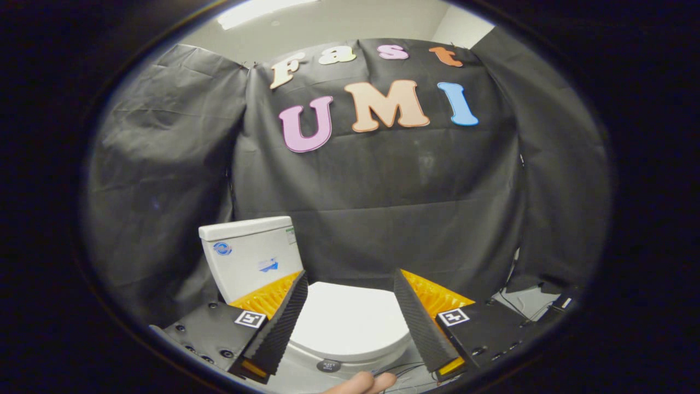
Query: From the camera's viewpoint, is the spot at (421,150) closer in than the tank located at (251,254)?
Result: No
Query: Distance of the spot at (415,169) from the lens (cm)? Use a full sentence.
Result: From the lens, the spot at (415,169) is about 72.2 cm away.
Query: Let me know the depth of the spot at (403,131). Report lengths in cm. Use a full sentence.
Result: From where the picture was taken, the spot at (403,131) is about 70.2 cm away.
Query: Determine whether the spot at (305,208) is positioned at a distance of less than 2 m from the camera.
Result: Yes
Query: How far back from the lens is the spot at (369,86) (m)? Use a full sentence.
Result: Relative to the camera, the spot at (369,86) sits at a depth of 0.680 m.
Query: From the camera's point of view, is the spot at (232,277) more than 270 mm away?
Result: Yes
